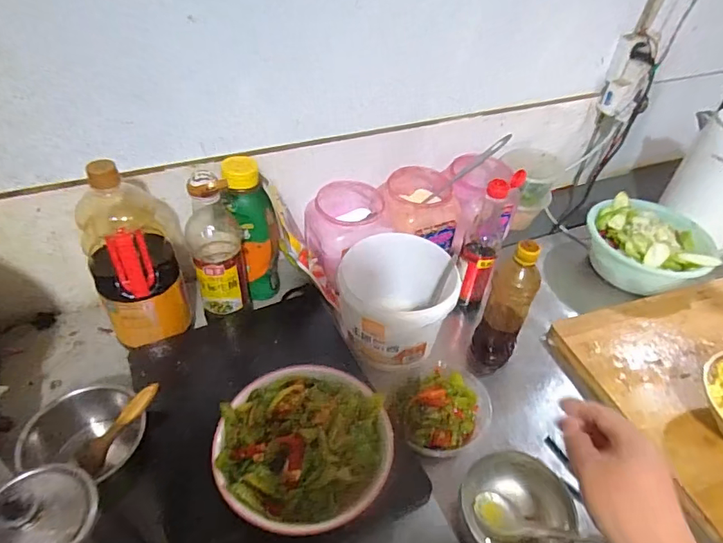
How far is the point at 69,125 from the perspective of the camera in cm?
65.4

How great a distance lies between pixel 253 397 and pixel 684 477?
54.7cm

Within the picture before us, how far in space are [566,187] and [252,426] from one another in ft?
2.925

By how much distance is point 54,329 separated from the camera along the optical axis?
0.745 m

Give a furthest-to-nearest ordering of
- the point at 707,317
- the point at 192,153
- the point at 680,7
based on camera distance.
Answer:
the point at 680,7, the point at 707,317, the point at 192,153

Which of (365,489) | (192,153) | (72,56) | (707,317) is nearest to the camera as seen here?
(365,489)

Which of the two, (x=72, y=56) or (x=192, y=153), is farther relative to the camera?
(x=192, y=153)

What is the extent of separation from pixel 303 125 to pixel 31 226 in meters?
0.431

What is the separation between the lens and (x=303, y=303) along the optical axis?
79.1 centimetres

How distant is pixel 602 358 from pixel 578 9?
62.8 centimetres

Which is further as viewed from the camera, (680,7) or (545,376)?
(680,7)

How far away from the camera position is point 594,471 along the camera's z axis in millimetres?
361

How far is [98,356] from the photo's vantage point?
72.2 centimetres

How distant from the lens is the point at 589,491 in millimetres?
358

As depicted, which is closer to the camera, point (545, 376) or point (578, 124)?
point (545, 376)

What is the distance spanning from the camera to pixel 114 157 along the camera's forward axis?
2.290 ft

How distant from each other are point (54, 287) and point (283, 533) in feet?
1.767

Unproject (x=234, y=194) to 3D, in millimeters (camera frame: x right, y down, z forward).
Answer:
(-183, -111, 698)

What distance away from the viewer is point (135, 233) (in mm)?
605

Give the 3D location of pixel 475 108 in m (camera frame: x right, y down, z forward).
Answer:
(0.215, -0.307, 0.916)

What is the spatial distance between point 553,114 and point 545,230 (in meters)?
0.235

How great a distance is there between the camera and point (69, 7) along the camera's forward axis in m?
0.569

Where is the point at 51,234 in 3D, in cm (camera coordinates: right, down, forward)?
(-45.3, -5.4, 70.9)
